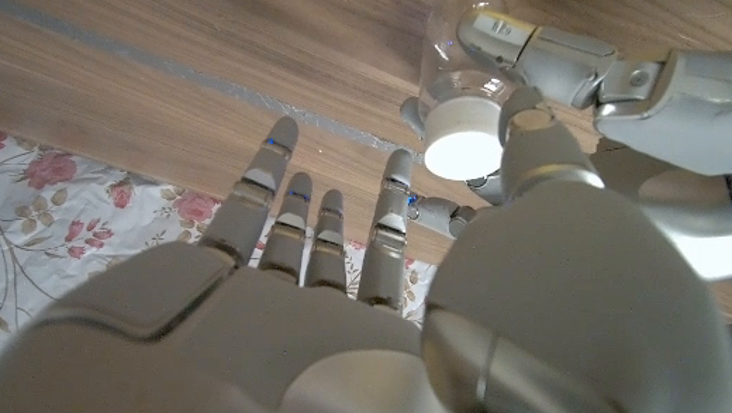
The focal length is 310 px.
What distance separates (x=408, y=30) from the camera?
23.6cm

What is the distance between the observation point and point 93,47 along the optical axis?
0.29 meters

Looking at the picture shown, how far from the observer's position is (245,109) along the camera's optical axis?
33.0 cm

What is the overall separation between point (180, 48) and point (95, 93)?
151 millimetres

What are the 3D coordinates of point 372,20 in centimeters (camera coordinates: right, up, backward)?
(0.4, 12.5, -23.4)

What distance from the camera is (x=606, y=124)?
0.12 meters

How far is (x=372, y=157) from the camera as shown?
36.4 centimetres

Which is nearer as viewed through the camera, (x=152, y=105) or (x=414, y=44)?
(x=414, y=44)

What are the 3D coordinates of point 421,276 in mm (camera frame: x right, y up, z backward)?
(106, -126, -599)

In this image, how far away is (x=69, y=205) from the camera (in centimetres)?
44.6

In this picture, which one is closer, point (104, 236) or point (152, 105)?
point (152, 105)

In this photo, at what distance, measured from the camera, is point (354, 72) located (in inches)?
10.74

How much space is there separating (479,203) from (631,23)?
0.23 meters

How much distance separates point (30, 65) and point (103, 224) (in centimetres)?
21.3

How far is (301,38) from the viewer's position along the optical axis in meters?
0.25

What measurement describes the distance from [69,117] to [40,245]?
172mm

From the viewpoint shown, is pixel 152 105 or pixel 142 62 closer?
pixel 142 62

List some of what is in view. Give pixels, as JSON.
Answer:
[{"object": "white cap", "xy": [463, 138]}, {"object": "clear medicine bottle", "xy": [462, 68]}]
